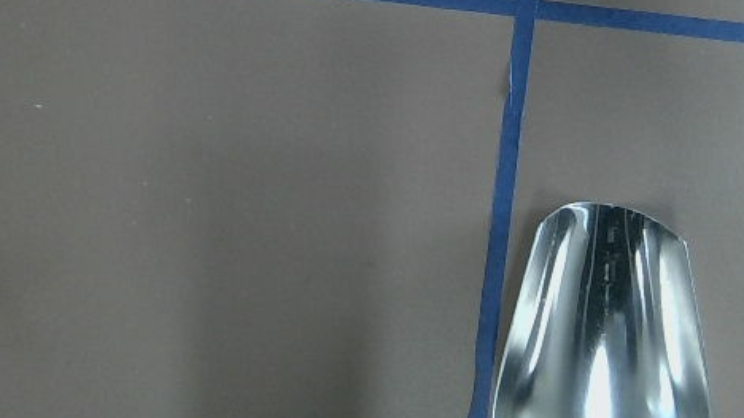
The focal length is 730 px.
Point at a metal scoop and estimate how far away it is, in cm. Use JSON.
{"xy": [601, 393], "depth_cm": 34.1}
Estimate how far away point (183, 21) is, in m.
0.375
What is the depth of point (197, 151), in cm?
37.1
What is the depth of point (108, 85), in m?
0.374
